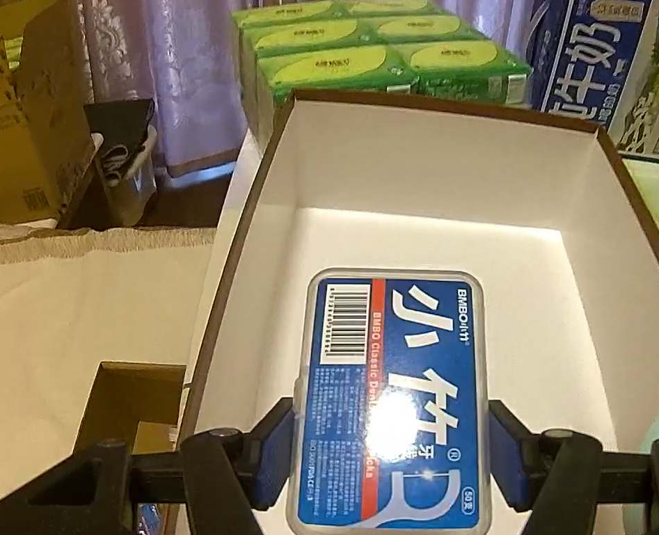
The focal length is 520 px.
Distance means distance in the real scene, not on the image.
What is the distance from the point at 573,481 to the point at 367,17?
1.874ft

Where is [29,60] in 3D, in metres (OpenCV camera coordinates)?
(-0.553, -0.370, 0.771)

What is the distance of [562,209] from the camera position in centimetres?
41.7

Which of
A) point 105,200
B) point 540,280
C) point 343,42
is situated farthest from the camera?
point 105,200

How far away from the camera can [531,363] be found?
1.116ft

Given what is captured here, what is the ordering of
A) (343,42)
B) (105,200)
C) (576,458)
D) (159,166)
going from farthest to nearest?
(159,166) → (105,200) → (343,42) → (576,458)

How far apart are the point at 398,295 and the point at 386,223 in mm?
290

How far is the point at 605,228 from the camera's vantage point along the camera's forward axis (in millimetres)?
344

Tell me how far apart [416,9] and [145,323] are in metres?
0.554

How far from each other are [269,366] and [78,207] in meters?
1.026

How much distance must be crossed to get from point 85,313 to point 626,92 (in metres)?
0.775

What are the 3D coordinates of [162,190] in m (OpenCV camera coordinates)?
(-0.571, -0.262, 1.691)

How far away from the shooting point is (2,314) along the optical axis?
28.44 inches

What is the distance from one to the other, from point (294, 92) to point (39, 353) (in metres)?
0.558

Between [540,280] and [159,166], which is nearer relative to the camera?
[540,280]

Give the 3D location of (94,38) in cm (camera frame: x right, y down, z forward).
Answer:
(-73.8, -69.5, 136.5)

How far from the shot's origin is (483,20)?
1327mm

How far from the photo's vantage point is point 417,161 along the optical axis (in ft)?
1.333

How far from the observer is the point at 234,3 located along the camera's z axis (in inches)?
51.72

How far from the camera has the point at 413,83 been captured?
44.3cm

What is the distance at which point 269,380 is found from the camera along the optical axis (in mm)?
336

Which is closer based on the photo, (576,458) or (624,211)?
(576,458)
